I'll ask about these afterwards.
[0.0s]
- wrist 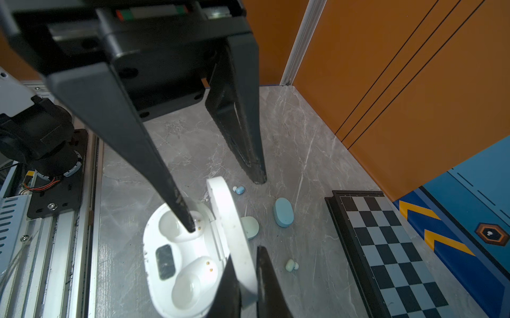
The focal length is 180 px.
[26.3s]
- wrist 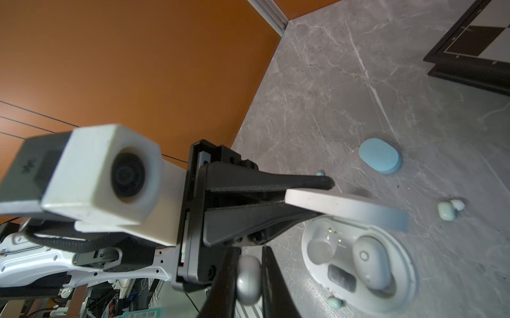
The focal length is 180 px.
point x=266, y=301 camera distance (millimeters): 63
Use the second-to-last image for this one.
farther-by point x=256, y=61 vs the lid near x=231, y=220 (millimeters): 22
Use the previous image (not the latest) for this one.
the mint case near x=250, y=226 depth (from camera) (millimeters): 361
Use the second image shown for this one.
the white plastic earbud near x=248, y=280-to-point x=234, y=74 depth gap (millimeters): 622
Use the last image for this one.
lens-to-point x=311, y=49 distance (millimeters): 523
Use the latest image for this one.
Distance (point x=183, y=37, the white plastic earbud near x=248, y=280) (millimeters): 680
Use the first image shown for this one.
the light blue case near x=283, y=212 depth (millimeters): 399
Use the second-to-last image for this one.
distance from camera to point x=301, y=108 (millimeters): 721
